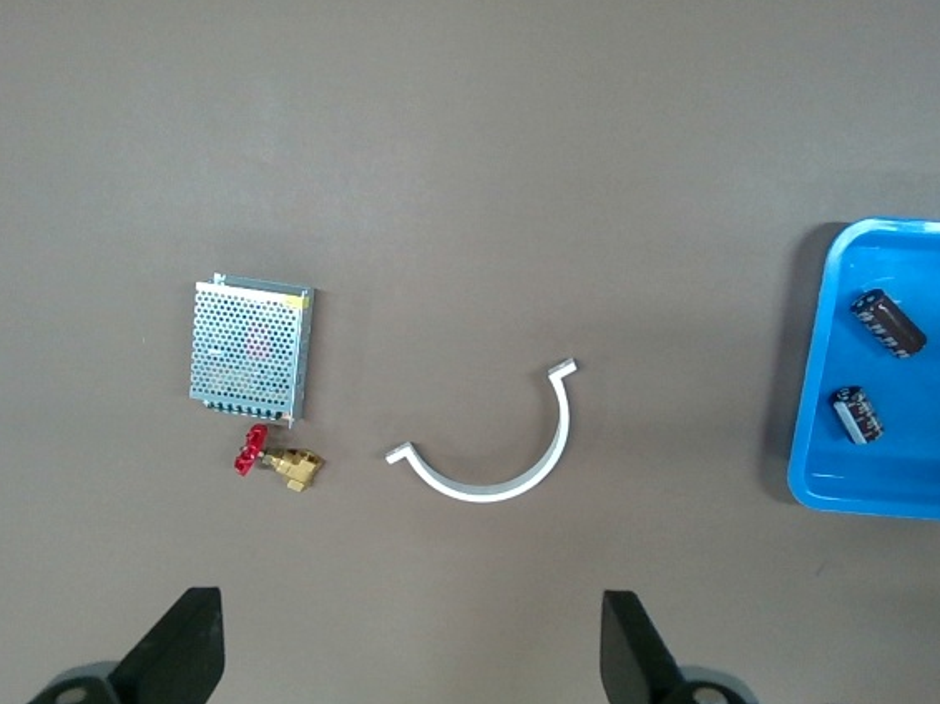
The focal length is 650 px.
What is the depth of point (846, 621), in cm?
64.4
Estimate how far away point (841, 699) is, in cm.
66.1
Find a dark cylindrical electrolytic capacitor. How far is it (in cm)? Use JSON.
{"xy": [876, 309], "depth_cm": 55.2}
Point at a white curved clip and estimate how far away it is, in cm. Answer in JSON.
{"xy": [497, 492], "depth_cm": 61.9}
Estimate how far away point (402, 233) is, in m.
0.593
